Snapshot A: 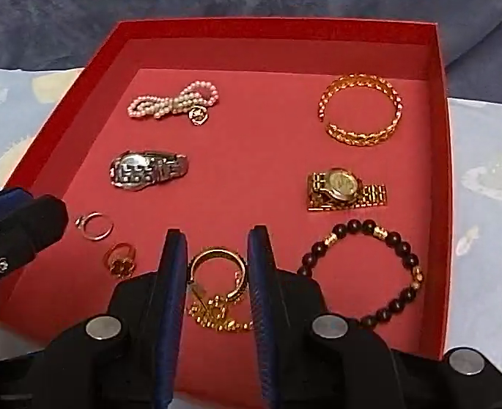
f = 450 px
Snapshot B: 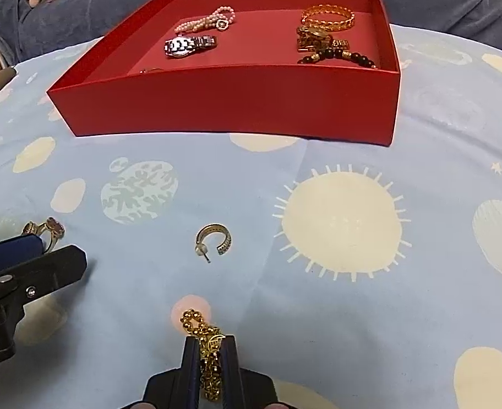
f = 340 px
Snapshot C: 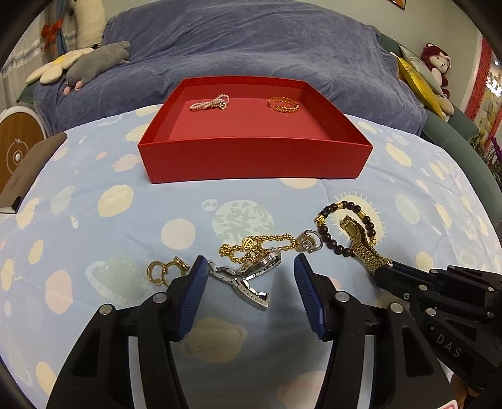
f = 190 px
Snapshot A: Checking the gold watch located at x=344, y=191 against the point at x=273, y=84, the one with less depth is the gold watch located at x=344, y=191.
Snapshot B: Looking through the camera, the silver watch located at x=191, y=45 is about 0.302 metres away.
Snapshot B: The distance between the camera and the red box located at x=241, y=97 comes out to 0.192 metres.
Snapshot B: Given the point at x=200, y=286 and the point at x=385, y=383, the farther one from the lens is the point at x=200, y=286.
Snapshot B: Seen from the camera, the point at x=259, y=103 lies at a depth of 0.192 metres.
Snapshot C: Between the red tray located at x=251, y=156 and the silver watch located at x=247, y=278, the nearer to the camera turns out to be the silver watch.
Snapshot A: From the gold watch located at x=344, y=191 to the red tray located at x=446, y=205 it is 0.064 metres.
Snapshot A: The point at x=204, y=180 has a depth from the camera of 0.285 metres.
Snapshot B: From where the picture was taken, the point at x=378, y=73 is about 0.154 metres away.
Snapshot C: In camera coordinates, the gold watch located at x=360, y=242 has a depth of 0.153 metres.
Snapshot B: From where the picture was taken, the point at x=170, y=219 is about 0.180 metres away.
